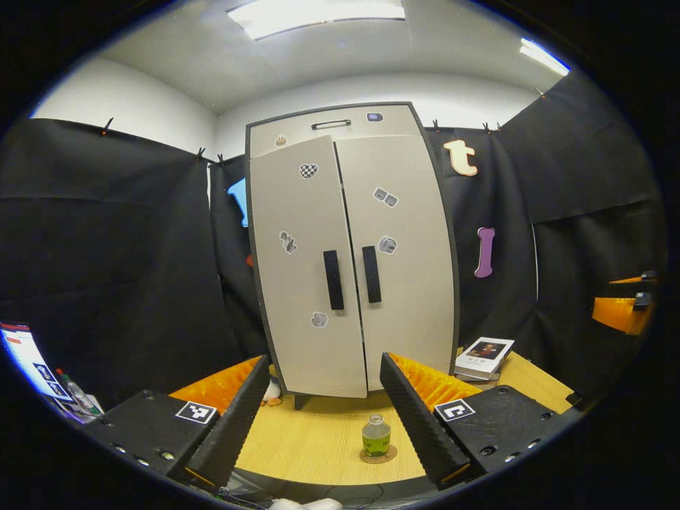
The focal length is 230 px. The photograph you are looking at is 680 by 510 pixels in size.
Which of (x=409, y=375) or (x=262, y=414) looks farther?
(x=262, y=414)

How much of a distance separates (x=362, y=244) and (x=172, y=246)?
2.964 feet

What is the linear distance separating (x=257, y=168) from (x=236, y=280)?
0.860 metres

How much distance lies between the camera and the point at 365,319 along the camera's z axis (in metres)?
0.512

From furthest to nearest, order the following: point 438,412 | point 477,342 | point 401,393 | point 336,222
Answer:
point 477,342 > point 336,222 > point 401,393 > point 438,412

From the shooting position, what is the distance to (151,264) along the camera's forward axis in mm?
734

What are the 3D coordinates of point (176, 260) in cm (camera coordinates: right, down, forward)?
(-76.6, 2.4, 87.7)

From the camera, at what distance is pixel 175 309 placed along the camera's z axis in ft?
2.704

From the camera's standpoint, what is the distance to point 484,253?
0.966 meters

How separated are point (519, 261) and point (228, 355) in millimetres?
1707

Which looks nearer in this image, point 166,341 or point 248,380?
point 248,380

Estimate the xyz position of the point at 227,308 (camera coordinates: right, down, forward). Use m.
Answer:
(-0.659, 0.357, 1.204)

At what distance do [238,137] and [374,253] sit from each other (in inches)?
68.87

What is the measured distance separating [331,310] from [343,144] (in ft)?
1.482

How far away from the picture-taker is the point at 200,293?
39.24 inches

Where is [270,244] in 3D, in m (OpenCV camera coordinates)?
(-0.175, -0.032, 0.558)

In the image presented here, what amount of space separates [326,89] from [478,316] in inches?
82.72

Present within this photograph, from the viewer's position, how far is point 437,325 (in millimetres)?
508

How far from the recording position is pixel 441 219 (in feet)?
1.650

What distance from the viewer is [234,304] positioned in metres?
1.209

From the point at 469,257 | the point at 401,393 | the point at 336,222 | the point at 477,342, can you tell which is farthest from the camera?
the point at 469,257

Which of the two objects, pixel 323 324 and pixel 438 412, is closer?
pixel 438 412

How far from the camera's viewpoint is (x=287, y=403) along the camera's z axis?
678mm
